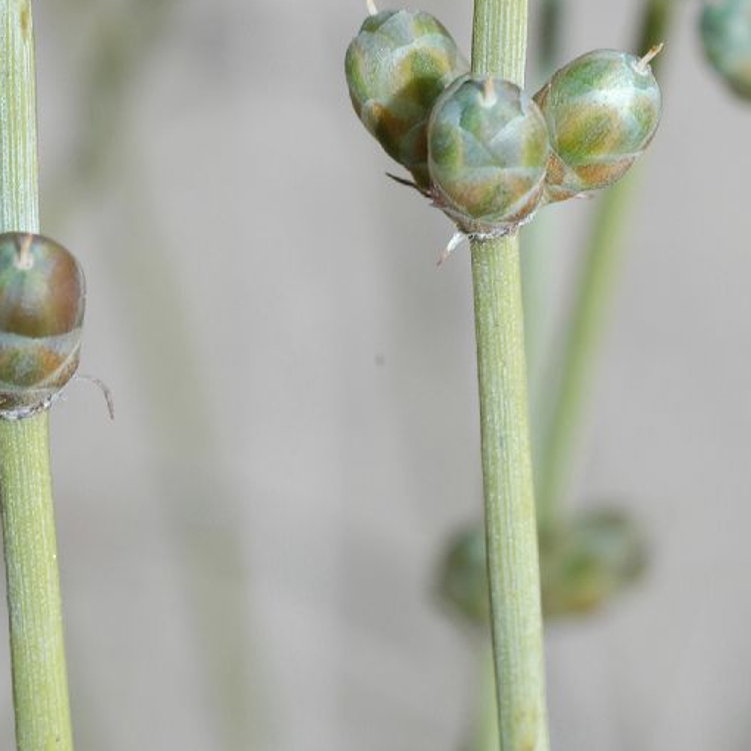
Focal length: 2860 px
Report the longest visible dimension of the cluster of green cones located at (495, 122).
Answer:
Roughly 1.3 cm.
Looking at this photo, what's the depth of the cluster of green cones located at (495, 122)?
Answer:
Roughly 11.3 cm.
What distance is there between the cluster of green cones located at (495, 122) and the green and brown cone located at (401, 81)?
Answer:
Roughly 0.9 cm.
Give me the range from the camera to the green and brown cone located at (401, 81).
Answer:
Roughly 12.1 cm.
